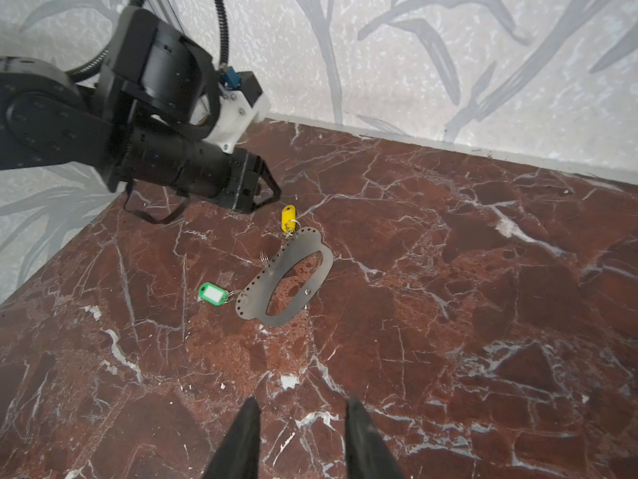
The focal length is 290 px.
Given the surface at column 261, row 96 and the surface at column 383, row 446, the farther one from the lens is the surface at column 261, row 96.
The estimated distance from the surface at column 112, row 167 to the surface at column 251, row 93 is 17 cm.
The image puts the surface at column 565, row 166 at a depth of 38 cm.
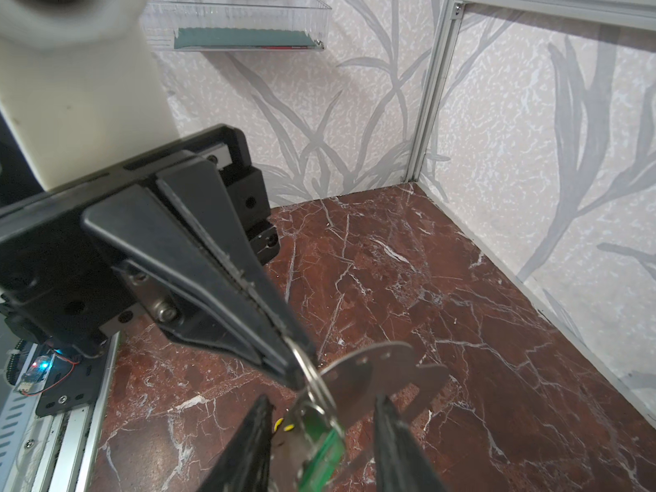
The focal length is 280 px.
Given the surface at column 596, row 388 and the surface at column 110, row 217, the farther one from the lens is the surface at column 596, row 388.
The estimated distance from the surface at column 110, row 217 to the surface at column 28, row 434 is 48 cm.
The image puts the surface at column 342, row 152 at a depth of 74 cm.
